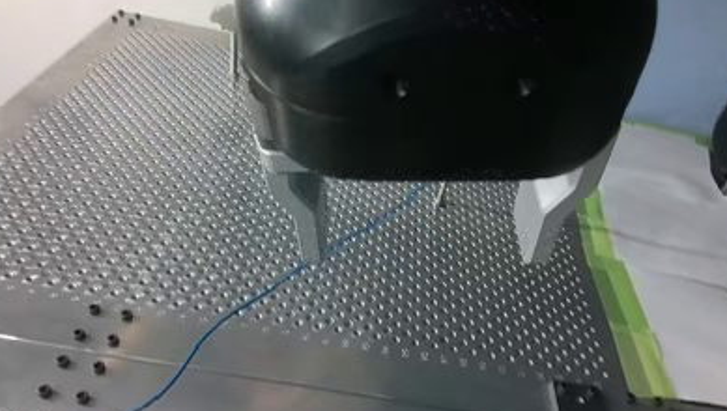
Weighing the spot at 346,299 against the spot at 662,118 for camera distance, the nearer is the spot at 346,299.
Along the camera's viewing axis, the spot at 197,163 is 74.1 cm out.
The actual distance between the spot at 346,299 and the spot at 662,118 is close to 95.0 cm.
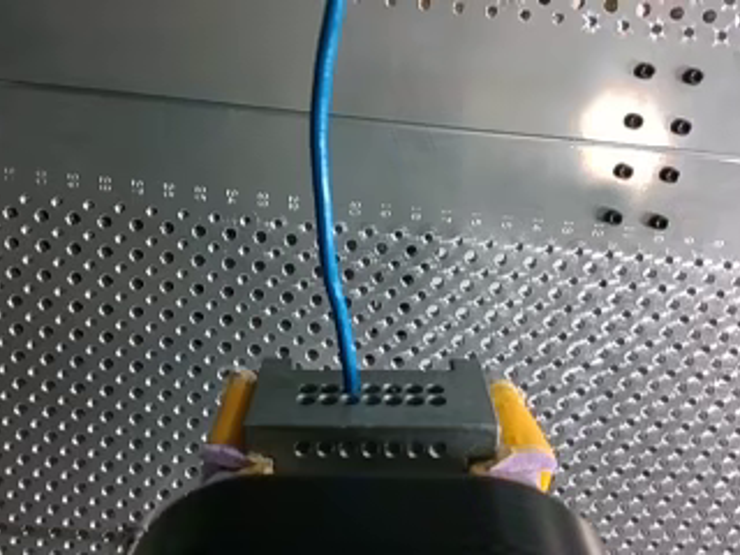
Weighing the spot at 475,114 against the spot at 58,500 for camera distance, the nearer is the spot at 475,114.
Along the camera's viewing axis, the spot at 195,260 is 46.1 cm out.
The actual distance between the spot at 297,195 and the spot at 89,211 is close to 13.4 cm.
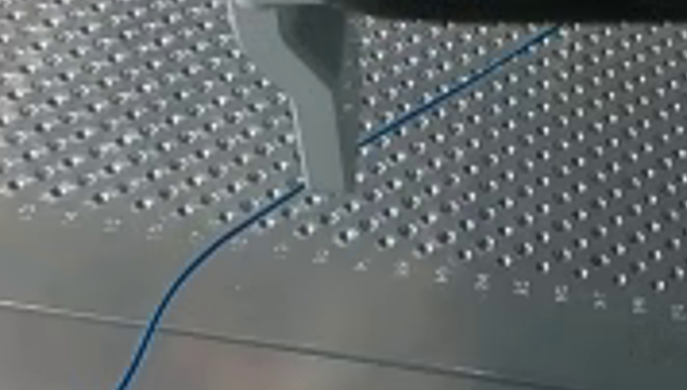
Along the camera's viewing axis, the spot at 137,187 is 59.4 cm out.
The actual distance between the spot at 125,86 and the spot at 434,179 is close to 17.2 cm.
